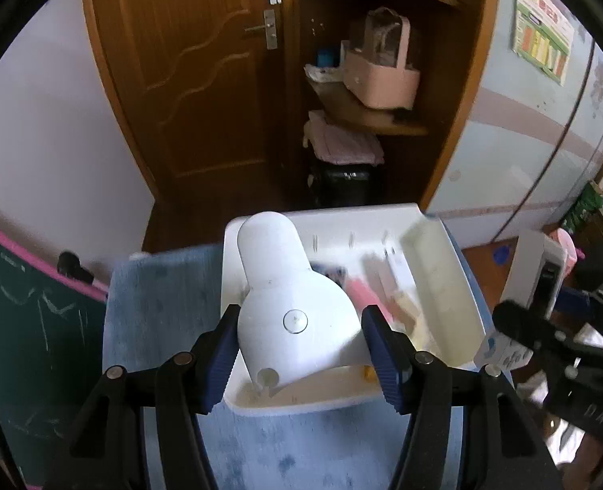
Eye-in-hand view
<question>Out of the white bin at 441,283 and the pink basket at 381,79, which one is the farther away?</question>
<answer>The pink basket</answer>
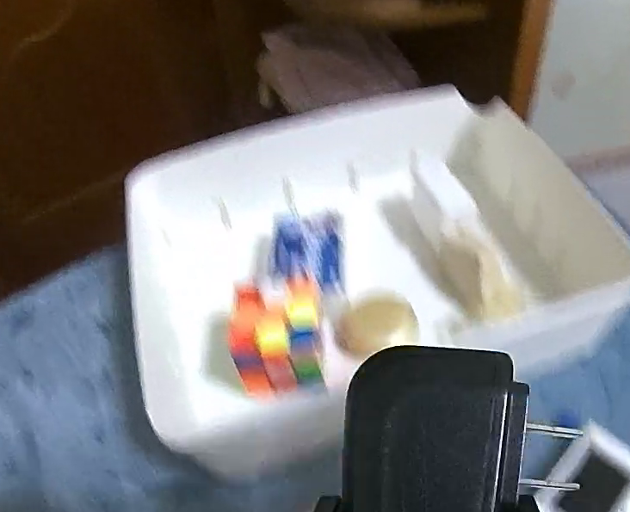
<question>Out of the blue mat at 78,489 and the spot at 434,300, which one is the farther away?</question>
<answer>The spot at 434,300</answer>
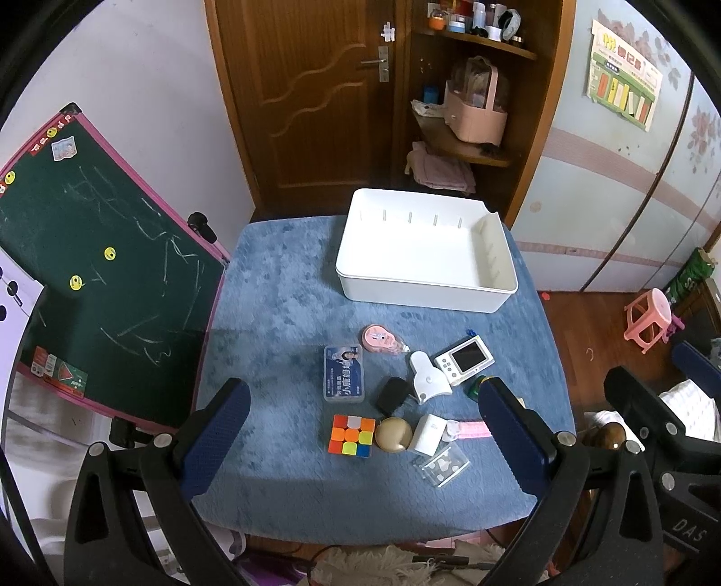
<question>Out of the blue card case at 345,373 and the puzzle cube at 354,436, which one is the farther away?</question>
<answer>The blue card case</answer>
